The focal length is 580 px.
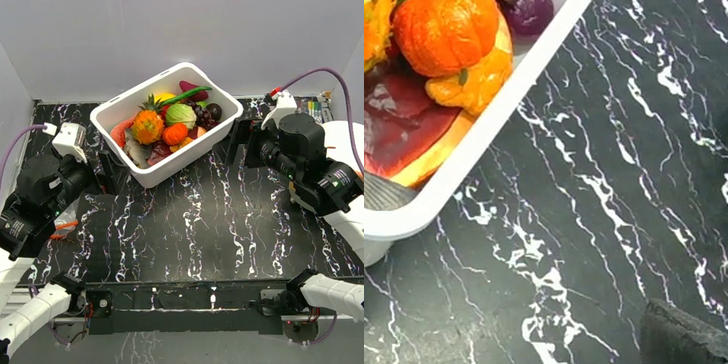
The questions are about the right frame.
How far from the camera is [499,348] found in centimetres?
47.1

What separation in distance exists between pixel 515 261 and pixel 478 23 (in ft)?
0.690

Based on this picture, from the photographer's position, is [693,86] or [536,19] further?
[693,86]

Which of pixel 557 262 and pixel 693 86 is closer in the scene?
pixel 557 262

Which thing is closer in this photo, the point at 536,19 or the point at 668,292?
the point at 668,292

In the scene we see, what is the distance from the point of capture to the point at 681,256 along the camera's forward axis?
1.944ft

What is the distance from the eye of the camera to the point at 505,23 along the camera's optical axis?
590 millimetres

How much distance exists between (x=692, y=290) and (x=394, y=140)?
32.7 cm

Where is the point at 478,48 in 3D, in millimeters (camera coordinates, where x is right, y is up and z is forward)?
(-48, 92, 412)

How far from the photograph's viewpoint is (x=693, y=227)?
616 mm

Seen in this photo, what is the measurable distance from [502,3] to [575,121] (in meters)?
0.139

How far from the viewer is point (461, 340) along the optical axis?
46.2 centimetres

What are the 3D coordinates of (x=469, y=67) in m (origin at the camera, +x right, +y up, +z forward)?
(-0.056, 0.081, 0.421)

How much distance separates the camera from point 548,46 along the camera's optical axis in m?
0.448

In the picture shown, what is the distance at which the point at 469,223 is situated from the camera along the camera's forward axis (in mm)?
516

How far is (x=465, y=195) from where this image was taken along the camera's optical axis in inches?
20.81

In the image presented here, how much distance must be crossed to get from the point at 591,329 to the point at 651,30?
1.292ft

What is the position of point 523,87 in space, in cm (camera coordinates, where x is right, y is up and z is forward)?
(-1.7, 6.5, 41.3)

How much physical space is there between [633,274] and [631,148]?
0.144 metres

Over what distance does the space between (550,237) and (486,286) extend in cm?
8.3

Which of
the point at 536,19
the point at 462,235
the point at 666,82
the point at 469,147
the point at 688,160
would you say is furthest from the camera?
the point at 666,82

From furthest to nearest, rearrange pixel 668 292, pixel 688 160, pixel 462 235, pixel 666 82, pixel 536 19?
pixel 666 82
pixel 688 160
pixel 536 19
pixel 668 292
pixel 462 235

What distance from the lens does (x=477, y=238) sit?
1.680ft
